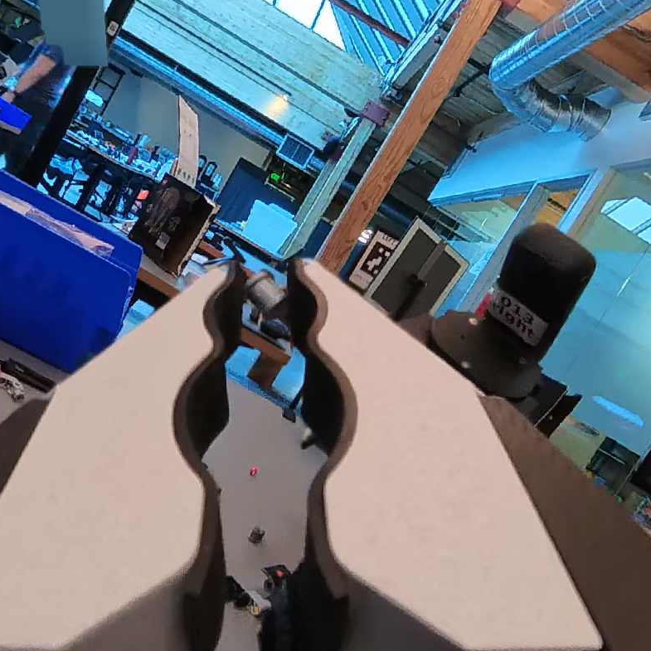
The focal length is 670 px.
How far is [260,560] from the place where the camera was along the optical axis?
442mm

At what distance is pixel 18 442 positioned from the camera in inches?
3.27

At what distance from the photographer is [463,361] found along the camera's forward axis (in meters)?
0.411

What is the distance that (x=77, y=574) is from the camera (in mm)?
67
